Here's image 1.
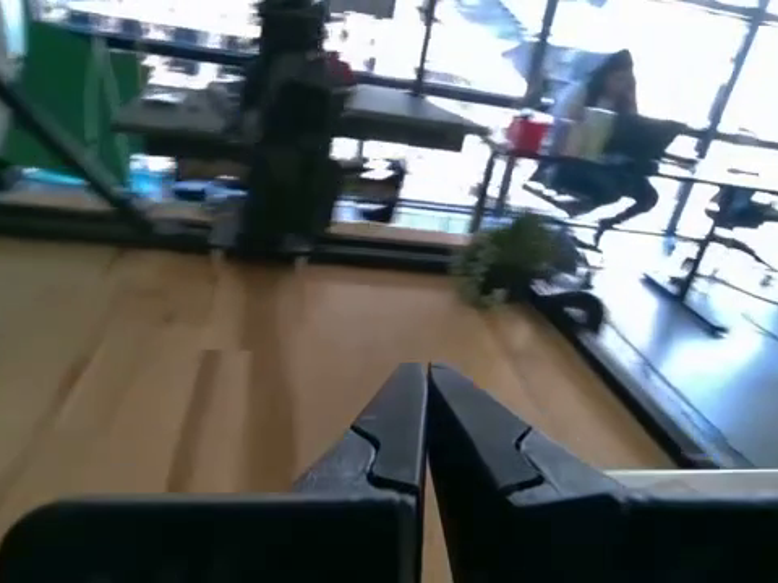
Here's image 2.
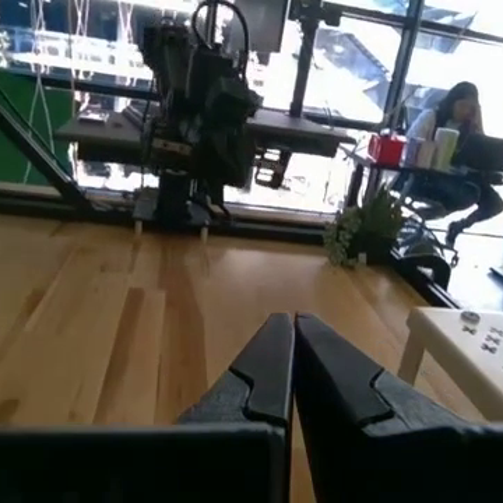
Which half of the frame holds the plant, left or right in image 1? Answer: right
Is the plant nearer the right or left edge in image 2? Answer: right
